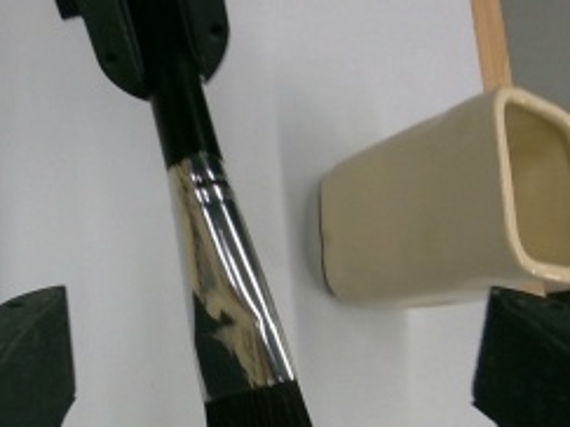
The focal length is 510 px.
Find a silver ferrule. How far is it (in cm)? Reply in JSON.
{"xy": [242, 350], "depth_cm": 10.0}
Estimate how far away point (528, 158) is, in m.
0.25
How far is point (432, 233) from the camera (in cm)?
21.8
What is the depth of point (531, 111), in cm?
22.2
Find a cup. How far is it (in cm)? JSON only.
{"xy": [458, 207], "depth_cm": 20.8}
